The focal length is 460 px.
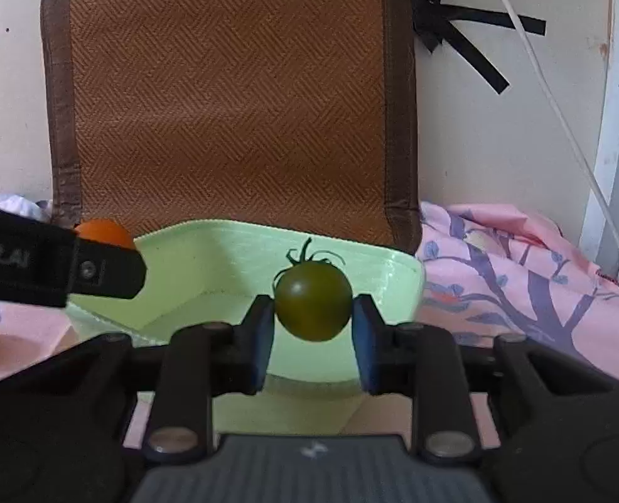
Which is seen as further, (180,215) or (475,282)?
(180,215)

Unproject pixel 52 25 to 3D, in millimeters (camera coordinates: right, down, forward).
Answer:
(-270, -226, 392)

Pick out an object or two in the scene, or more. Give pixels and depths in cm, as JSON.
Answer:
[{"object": "pink cloth", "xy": [542, 295], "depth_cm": 35.5}, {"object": "green tomato", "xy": [312, 299], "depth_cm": 13.7}]

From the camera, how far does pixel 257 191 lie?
459 millimetres

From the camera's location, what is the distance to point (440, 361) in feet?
0.28

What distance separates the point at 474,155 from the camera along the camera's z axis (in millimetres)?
486

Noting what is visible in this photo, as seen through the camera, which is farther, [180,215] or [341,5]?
[180,215]

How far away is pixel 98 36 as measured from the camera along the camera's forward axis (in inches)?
15.73

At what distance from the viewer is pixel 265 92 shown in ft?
1.40

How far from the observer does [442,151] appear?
1.582 ft

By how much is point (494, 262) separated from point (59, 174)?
0.45 meters

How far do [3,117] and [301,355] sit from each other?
427mm

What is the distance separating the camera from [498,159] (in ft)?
1.61

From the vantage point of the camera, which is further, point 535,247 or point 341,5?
point 535,247

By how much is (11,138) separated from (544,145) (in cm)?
61.3

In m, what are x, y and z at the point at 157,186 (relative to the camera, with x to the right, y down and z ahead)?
(-0.154, -0.064, 0.453)

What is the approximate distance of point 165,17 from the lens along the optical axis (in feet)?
1.31

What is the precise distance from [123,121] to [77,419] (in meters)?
0.43
